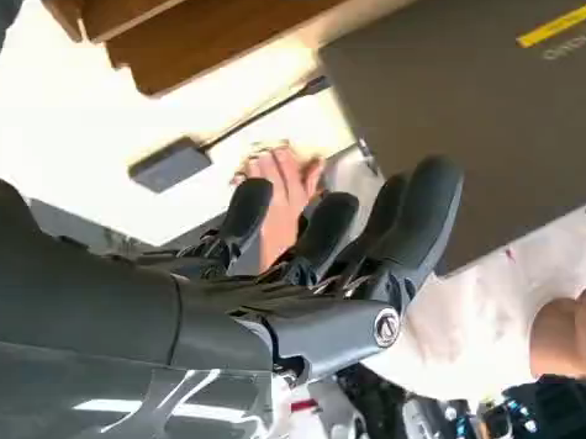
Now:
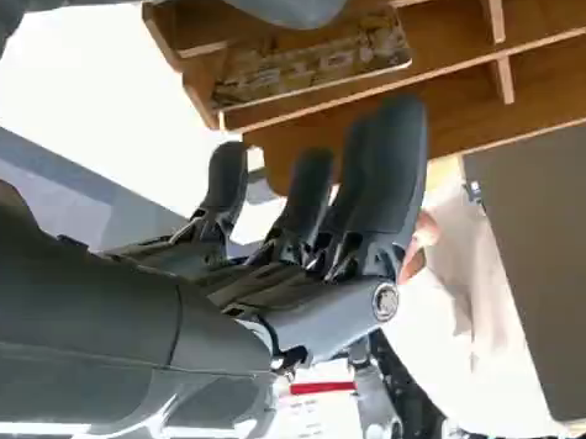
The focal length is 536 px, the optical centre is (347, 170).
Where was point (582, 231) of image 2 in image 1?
[438, 127]
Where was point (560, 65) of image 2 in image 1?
out of view
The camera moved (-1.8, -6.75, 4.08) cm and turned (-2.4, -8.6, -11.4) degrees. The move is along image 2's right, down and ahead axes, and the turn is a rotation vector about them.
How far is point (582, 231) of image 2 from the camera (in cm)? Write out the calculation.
Same point in image 1: (438, 127)
Lens distortion: small
Without the rotation = (438, 127) rotated by (2.4, 8.6, 11.4) degrees = (533, 130)
Disparity in y = 130 - 231 = -101 px
Pixels from centre = 130 - 170 = -40 px
Depth = (focal length * move down - pixels from centre * move ahead) / disparity = (536 * (-6.75) - (-40) * 4.08) / (-101) = (-3618 - (-163.2)) / (-101) = -3454.8 / (-101) = 34.2 cm
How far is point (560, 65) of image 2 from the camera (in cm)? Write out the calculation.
Same point in image 1: out of view, so can't triangulate
Estimated depth: about 20.1 cm
